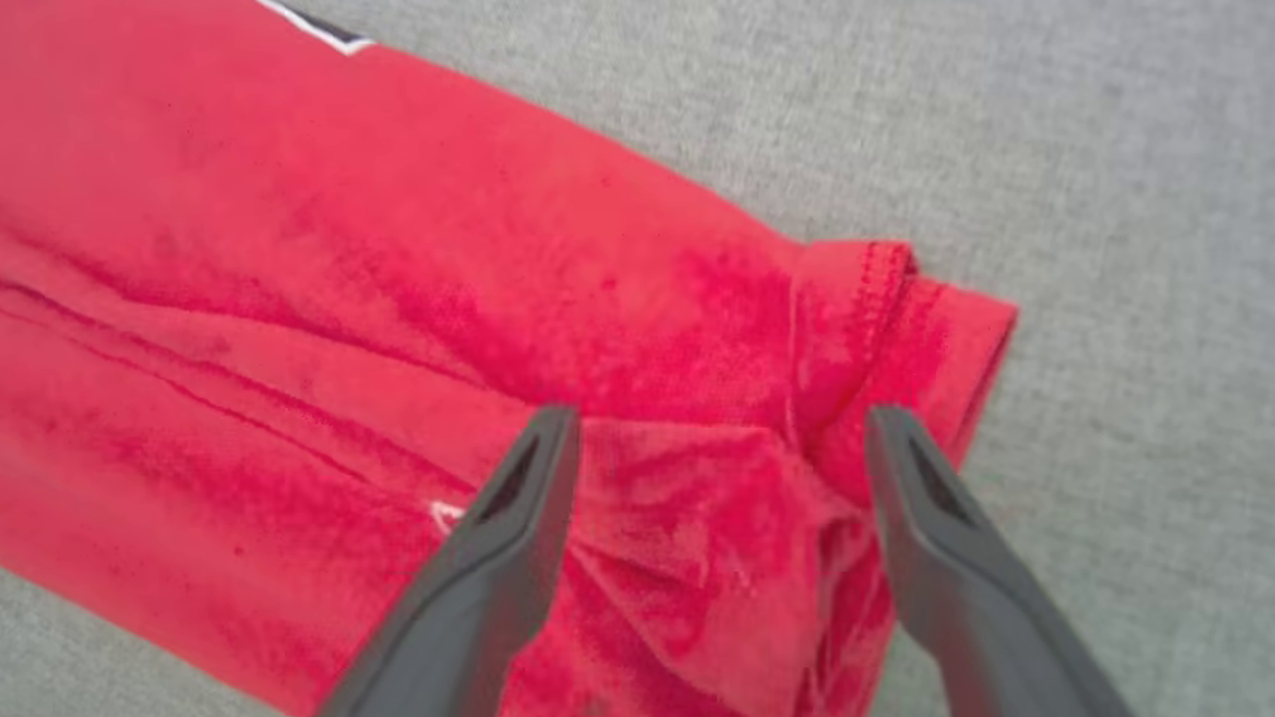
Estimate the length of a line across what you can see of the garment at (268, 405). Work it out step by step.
Real size ≈ 13.9 cm
Endpoints: (173, 651), (405, 54)
Size in the image = √((405 - 173)² + (651 - 54)²) = 640 px
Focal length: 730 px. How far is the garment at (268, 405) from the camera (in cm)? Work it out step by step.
Distance = focal length × real size / size in the image = 730 × 13.9 / 640 = 15.9 cm
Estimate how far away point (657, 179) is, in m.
0.147
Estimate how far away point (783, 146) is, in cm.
15.3
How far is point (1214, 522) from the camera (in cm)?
12.9
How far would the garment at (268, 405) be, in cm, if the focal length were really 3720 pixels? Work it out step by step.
Distance = focal length × real size / size in the image = 3720 × 13.9 / 640 = 80.8 cm
